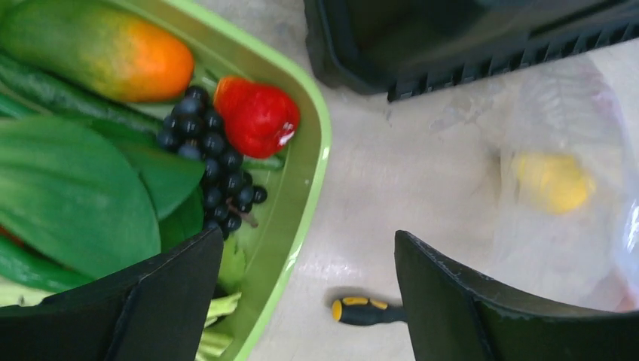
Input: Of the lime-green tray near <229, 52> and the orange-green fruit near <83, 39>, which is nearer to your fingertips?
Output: The answer is the lime-green tray.
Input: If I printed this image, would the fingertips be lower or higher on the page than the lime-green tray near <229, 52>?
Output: The fingertips are lower in the image.
